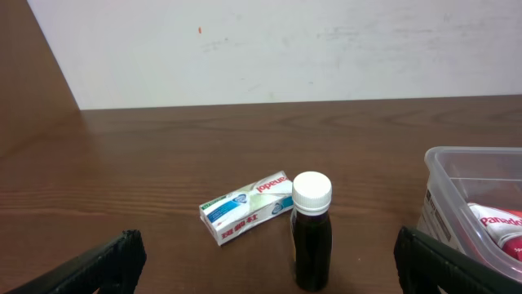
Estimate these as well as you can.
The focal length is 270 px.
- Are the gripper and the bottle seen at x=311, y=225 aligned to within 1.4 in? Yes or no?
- no
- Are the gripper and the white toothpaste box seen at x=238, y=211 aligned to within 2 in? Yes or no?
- no
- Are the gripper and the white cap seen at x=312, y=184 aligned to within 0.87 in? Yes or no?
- no
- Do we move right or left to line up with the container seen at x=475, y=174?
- right
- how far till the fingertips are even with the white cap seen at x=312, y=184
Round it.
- 9 cm
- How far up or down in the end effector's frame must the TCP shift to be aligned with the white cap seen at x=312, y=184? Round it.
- 4 cm down
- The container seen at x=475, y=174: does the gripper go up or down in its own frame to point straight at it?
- down
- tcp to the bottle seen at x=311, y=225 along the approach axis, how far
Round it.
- 8 cm
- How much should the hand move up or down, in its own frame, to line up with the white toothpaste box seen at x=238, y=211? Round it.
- 12 cm down
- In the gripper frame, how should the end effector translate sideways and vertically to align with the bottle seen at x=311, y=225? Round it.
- 4 cm right and 7 cm down
